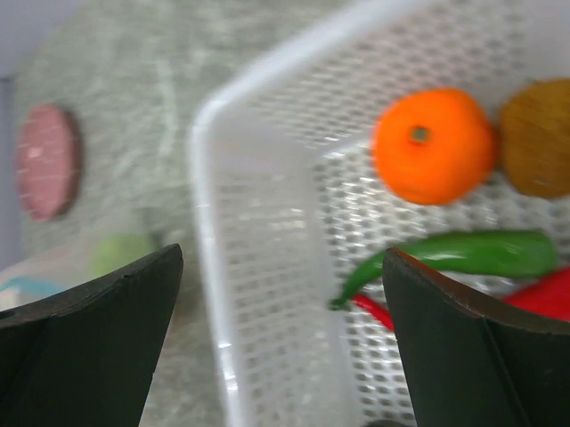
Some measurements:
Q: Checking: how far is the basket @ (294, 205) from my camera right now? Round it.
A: 30 centimeters
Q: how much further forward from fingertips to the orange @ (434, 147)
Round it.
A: 8 centimeters
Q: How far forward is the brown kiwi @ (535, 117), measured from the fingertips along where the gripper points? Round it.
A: 7 centimeters
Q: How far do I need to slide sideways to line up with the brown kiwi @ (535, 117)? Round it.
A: right by 13 centimeters
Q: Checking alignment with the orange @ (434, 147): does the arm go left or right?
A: right
